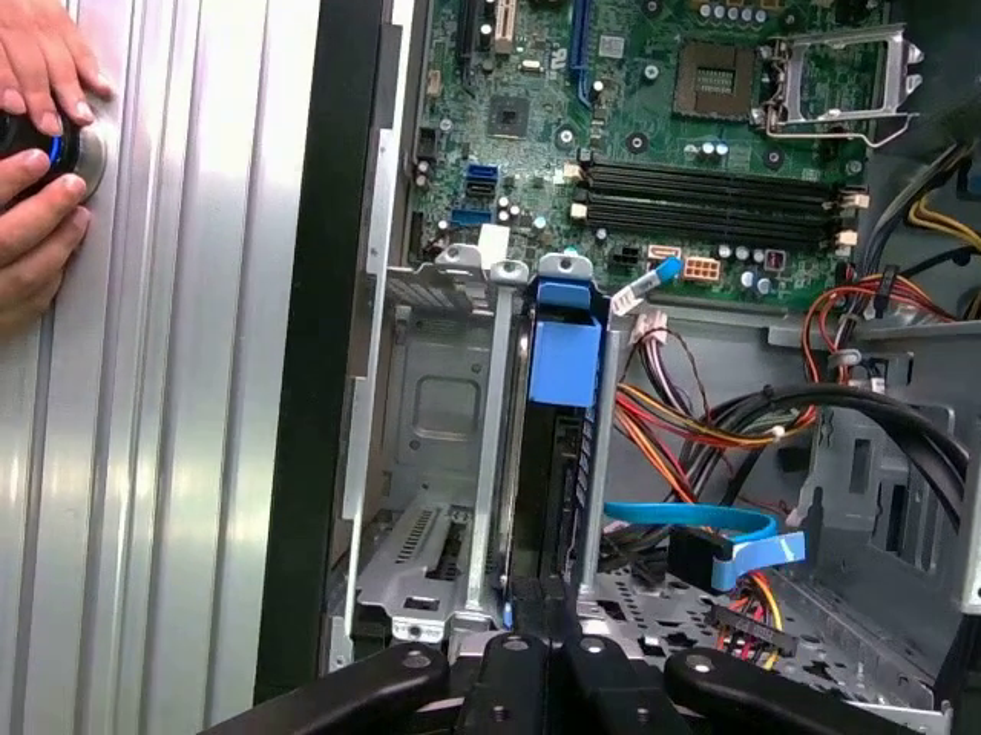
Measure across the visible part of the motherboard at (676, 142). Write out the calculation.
Real span ≈ 24.2 cm
Edges: (420, 121), (865, 158)
Apparent span = √((865 - 420)² + (158 - 121)²) = 447 px
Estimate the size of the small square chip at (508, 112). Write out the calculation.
Real span ≈ 2.1 cm
Edges: (507, 136), (510, 97)
Apparent span = √((510 - 507)² + (136 - 97)²) = 39 px
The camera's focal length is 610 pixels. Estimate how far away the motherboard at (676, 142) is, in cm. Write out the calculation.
Depth = focal length · real span / apparent span = 610 · 24.2 / 447 = 33.0 cm
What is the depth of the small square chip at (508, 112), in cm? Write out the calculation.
Depth = focal length · real span / apparent span = 610 · 2.1 / 39 = 32.8 cm
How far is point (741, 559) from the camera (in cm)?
15.2
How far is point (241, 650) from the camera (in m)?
0.365
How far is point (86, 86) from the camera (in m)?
0.351
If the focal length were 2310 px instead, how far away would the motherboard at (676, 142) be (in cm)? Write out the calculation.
Depth = focal length · real span / apparent span = 2310 · 24.2 / 447 = 125.1 cm
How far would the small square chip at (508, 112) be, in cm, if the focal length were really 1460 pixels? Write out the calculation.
Depth = focal length · real span / apparent span = 1460 · 2.1 / 39 = 78.6 cm
